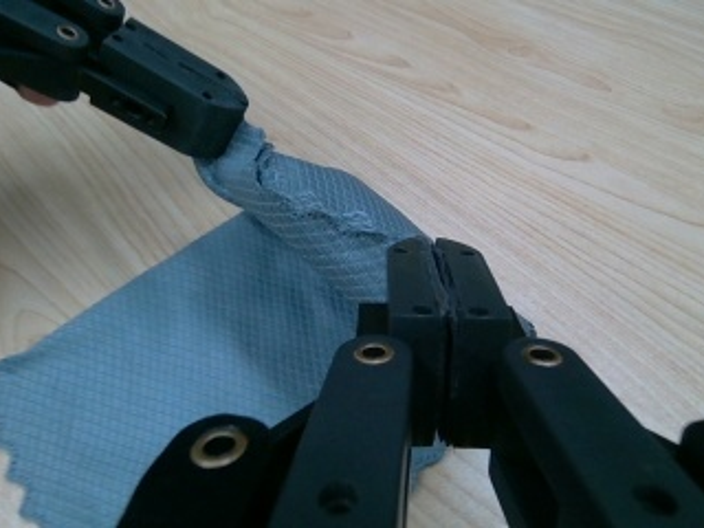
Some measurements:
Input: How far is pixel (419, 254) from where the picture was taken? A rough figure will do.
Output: about 10 cm
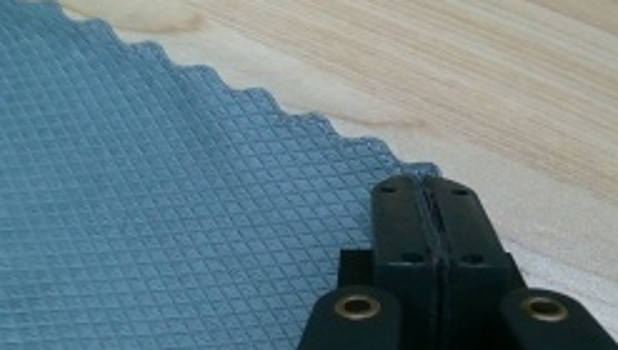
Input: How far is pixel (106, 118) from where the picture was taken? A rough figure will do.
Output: about 13 cm
